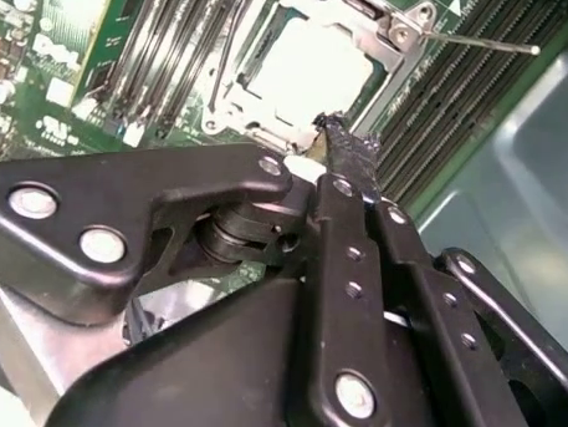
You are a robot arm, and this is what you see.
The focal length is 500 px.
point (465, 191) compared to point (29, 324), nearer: point (29, 324)
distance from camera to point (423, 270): 9.9 cm
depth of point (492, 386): 7.6 cm
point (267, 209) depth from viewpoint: 10.8 cm
